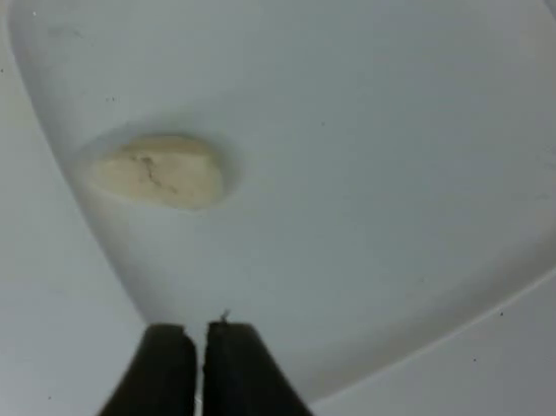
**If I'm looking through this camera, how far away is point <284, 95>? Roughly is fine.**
421 mm

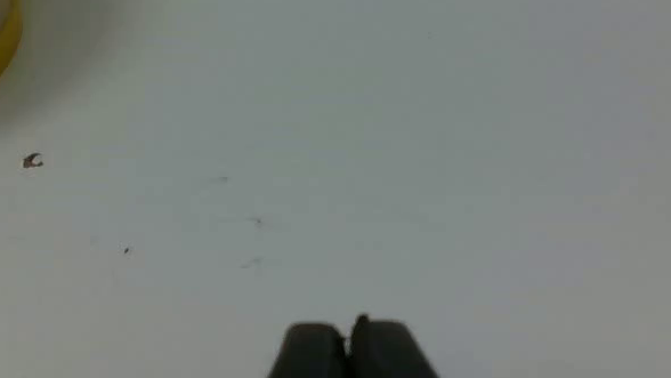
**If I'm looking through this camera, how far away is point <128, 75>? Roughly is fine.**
465 mm

